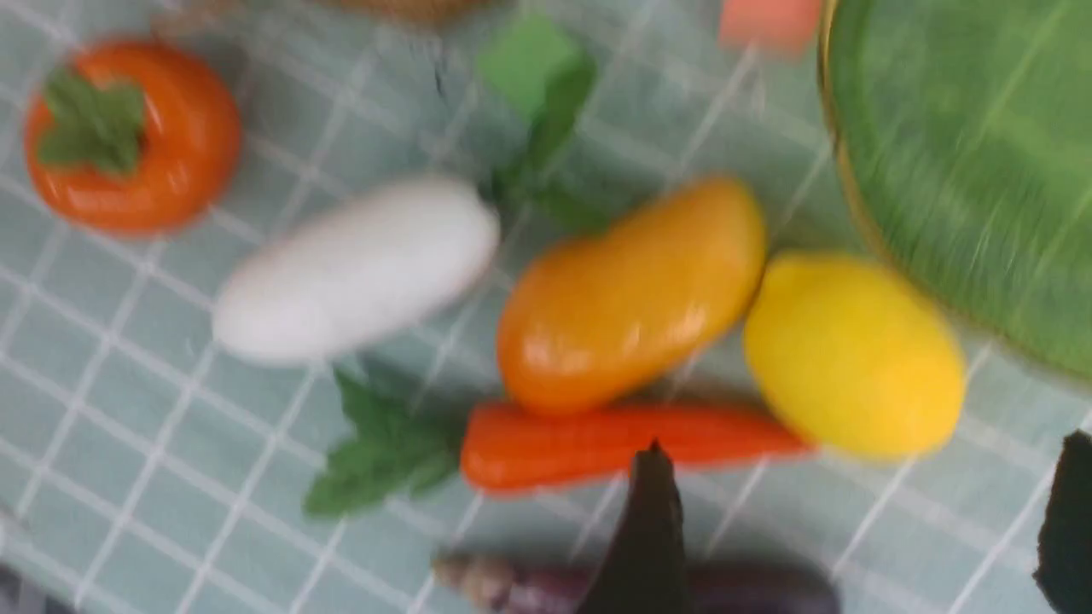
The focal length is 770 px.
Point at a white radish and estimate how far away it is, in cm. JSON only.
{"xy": [369, 269], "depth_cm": 29.6}
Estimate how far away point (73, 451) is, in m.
0.37
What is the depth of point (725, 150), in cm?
32.7
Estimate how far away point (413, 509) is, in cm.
35.2
